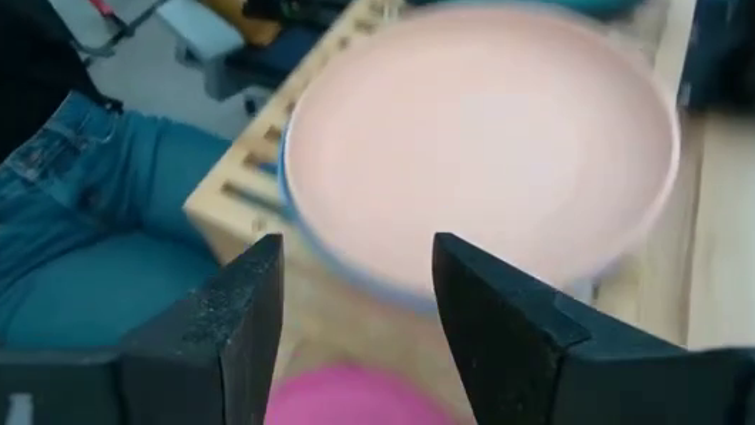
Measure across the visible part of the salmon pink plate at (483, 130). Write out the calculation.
True span ≈ 20.1 cm
Opposite edges: (280, 179), (676, 120)
Apparent span = √((676 − 280)² + (179 − 120)²) = 400 px
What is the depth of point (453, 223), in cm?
23.4
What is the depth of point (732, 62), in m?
0.47
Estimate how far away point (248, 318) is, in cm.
7.0
